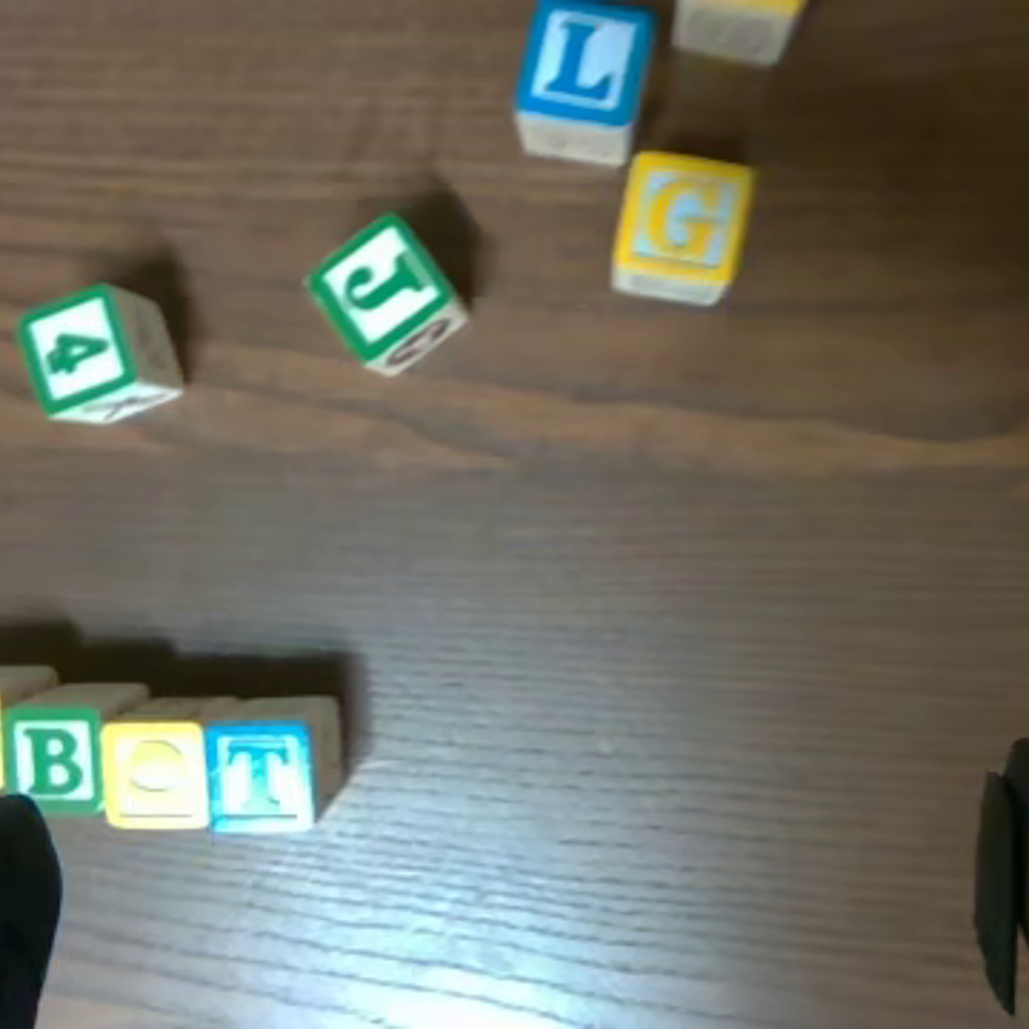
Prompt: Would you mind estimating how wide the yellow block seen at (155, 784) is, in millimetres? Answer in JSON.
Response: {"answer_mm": 30}

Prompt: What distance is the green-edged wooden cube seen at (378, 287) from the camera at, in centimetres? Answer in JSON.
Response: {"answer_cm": 24.6}

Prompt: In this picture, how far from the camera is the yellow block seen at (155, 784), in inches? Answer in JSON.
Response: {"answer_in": 10.0}

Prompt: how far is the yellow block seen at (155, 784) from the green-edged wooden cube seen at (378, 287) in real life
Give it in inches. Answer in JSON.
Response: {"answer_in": 5.9}

